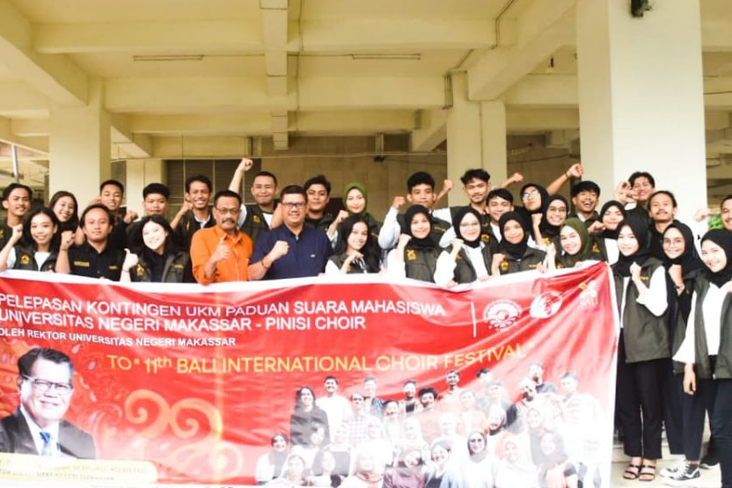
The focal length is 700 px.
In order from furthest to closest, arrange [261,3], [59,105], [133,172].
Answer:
[133,172]
[59,105]
[261,3]

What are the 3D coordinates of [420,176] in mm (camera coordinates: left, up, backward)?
(-350, 445, -4617)

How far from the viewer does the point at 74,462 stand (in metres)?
3.65

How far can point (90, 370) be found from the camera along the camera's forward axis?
373 cm

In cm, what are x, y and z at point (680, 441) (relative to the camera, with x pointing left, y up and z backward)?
(-180, -114, -417)

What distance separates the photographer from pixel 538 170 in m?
17.9

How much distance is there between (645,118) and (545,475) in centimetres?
356

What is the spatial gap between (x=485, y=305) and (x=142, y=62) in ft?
26.2

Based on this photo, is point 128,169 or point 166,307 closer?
point 166,307

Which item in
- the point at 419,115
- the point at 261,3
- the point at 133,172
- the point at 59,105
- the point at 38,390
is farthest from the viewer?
the point at 133,172

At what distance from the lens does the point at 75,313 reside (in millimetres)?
3753

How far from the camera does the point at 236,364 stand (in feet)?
12.3

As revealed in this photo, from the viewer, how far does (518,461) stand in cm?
365

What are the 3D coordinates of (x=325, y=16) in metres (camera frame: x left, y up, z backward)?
(0.49, 2.74, -8.37)

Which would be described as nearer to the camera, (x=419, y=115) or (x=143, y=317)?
(x=143, y=317)

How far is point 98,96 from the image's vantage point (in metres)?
10.8

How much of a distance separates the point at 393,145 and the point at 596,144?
11.0 metres

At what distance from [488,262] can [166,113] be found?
10.9 metres

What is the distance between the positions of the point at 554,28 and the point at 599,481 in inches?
209

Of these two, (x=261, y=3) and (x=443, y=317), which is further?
(x=261, y=3)

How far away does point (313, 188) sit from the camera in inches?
178

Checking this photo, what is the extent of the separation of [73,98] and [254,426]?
8.13 metres

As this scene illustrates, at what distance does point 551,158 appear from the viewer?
59.1 ft
